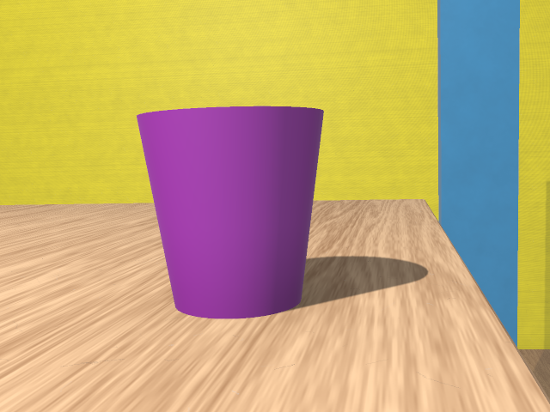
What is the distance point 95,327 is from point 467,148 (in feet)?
3.590

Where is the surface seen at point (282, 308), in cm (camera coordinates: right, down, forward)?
(0.3, 4.5, 24.8)

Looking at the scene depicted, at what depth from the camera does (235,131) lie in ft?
0.727

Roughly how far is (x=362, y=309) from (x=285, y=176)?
0.069 meters

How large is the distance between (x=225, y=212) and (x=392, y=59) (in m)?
2.614

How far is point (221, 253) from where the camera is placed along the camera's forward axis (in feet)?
0.766

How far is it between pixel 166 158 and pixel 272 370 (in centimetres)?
10.0

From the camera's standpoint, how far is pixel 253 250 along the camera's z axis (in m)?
0.234

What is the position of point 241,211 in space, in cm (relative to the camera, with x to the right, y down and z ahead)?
(-1.4, 0.2, 22.9)

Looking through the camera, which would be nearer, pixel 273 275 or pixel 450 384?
pixel 450 384

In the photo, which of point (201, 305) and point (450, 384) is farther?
point (201, 305)

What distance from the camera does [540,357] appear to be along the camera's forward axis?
103.86 inches

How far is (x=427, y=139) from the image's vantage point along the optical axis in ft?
8.854

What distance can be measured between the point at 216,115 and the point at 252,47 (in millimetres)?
2625

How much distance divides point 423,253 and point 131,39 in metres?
2.688

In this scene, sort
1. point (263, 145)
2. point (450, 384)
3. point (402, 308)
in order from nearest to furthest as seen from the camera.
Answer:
point (450, 384)
point (263, 145)
point (402, 308)

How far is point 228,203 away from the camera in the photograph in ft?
0.749

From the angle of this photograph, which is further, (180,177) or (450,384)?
(180,177)

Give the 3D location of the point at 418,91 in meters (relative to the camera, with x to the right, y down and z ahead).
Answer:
(0.688, -0.549, 2.681)

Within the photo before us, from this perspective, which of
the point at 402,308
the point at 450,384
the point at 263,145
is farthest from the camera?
the point at 402,308

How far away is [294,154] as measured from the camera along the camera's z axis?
0.771 feet

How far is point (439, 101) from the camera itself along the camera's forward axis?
48.62 inches

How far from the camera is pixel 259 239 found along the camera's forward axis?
23.4cm
